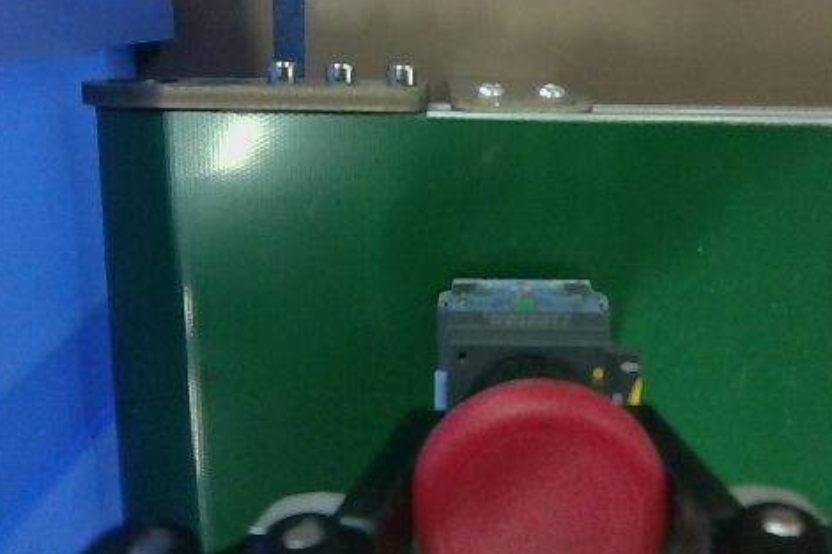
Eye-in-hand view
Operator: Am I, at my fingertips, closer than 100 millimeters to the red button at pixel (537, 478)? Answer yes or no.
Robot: yes
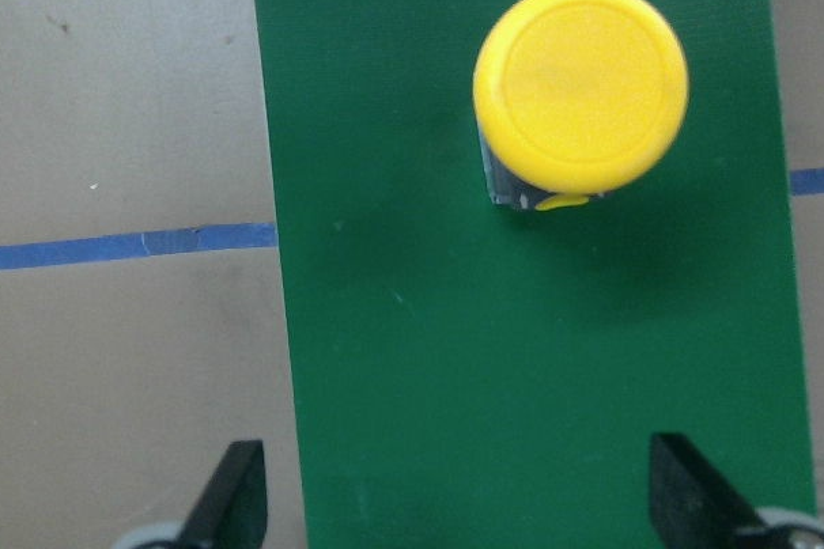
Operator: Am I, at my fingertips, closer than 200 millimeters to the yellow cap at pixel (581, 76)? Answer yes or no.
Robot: yes
